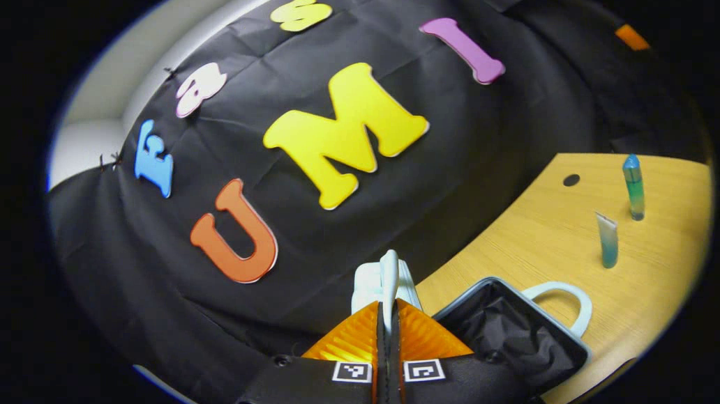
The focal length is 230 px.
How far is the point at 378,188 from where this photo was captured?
1.719 feet

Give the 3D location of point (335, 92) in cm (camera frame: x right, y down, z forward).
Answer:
(-6.9, -31.0, 49.3)

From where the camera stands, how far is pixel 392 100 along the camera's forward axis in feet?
1.604

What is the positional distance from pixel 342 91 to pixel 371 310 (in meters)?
0.542

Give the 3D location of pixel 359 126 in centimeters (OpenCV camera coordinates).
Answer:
(-0.5, -20.6, 50.3)

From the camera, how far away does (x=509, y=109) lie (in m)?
0.473

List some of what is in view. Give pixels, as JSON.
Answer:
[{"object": "pale blue suitcase lid", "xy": [388, 278]}, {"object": "black-lined suitcase", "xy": [513, 331]}]

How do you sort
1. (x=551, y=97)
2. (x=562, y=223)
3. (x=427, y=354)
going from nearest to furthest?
(x=427, y=354)
(x=562, y=223)
(x=551, y=97)

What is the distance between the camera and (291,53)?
18.99 inches

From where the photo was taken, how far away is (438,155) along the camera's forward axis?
506 millimetres

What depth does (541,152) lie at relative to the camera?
49.1 cm

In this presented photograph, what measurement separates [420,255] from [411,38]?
2.304 ft

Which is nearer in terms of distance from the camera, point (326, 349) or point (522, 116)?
point (326, 349)

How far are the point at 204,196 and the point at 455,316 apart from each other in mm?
733

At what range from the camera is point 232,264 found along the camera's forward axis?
572 millimetres

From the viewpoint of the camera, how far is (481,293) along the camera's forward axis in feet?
1.078

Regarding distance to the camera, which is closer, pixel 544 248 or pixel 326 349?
pixel 326 349

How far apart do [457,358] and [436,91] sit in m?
0.596
